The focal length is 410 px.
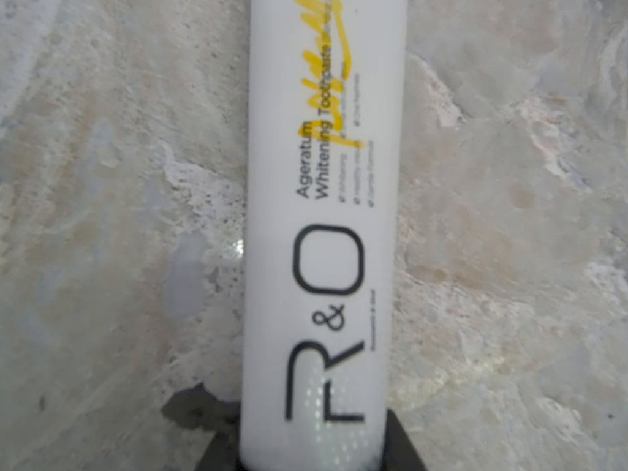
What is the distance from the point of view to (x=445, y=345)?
0.115 metres

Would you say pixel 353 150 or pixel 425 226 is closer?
pixel 353 150

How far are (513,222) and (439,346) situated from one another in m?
0.041

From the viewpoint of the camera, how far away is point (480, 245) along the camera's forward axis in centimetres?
12.0

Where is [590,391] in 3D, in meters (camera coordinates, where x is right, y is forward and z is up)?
(0.078, 0.122, -0.040)

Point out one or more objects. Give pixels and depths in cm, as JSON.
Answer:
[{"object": "white toothpaste tube", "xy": [320, 200], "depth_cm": 8.4}]

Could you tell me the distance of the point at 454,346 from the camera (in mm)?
116

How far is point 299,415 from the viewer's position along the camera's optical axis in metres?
0.078

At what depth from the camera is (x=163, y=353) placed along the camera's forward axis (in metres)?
0.101

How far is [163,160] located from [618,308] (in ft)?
0.450

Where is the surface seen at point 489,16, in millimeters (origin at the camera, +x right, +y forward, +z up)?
(57, 129, 68)

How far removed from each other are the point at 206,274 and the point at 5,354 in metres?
0.046

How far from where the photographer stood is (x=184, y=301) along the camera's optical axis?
0.103 m

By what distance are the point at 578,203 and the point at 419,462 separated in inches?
3.64

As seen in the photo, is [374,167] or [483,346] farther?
[483,346]

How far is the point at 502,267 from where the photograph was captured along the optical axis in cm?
12.1

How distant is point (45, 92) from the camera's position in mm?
101

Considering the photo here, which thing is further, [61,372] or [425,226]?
[425,226]
